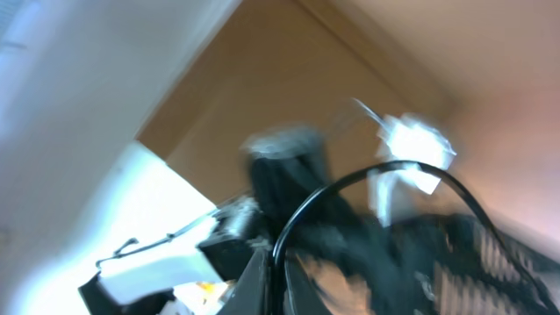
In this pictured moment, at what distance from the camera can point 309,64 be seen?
3.032 feet

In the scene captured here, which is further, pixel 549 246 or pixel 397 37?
pixel 397 37

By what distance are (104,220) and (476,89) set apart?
100.02 inches

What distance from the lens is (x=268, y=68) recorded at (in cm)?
93.0

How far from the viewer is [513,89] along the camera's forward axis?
66.4cm

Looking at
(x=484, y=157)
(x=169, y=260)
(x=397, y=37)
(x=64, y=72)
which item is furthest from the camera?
(x=64, y=72)

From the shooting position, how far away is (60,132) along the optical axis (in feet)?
6.975

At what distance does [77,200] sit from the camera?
2.229 m

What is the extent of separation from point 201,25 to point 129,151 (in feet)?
3.600

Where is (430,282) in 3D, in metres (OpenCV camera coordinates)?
(0.083, 0.070, 0.157)

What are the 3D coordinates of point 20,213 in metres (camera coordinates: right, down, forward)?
(-2.063, 0.447, 2.221)

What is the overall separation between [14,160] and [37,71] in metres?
0.709

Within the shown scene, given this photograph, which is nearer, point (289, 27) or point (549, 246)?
point (549, 246)

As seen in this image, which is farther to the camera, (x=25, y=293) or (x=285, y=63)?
(x=25, y=293)

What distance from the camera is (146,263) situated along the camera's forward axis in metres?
0.321

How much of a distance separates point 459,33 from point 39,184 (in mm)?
2814

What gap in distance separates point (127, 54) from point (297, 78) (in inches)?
66.57

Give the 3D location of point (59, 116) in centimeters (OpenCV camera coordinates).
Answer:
(-166.0, -31.0, 210.1)

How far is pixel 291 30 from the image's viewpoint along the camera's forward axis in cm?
91.2

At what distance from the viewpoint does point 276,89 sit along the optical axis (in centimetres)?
93.7

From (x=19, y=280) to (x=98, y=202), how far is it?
3.196ft

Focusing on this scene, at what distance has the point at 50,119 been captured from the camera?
2.100 m

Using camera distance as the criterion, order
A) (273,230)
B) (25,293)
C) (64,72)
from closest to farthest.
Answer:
1. (273,230)
2. (64,72)
3. (25,293)
